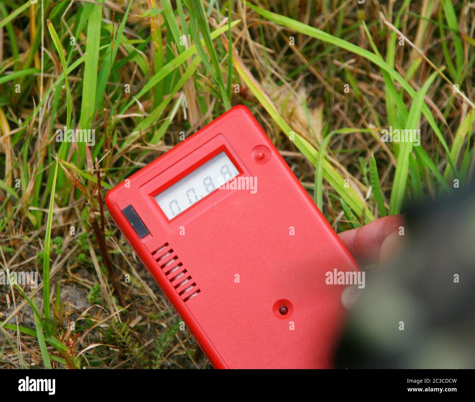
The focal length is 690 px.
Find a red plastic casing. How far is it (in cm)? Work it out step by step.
Position in the image: (242, 252)
Endpoints: (174, 147), (314, 368)
Size in pixels = sqrt((314 - 174)^2 + (368 - 147)^2) = 262 px
Real size: about 12.5 cm
Depth = focal length * real size / size in pixels = 690 * 12.5 / 262 = 32.9 cm
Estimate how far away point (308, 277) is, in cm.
32.7
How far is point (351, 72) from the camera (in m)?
0.415
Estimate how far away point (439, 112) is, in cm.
39.5
